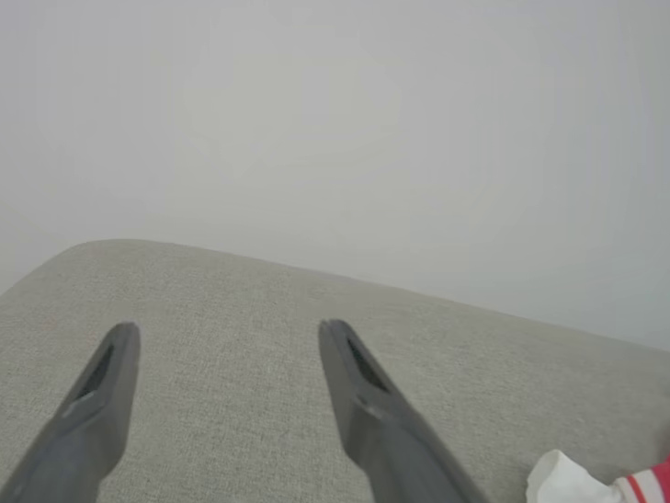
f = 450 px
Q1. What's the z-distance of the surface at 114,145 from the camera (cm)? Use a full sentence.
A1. In camera coordinates, the surface at 114,145 has a depth of 56.6 cm.

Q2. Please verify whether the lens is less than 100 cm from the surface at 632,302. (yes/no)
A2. Yes

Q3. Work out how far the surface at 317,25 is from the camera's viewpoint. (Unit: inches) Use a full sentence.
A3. From the viewpoint of this photo, the surface at 317,25 is 20.3 in away.

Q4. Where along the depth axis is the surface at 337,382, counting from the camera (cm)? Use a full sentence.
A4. The z-distance from the camera to the surface at 337,382 is 9.0 cm.

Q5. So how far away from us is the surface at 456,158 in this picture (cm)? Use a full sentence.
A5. The distance from the camera to the surface at 456,158 is 59.7 cm.

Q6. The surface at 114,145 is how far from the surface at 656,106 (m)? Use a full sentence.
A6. The distance separating the surface at 656,106 and the surface at 114,145 is roughly 0.647 m.

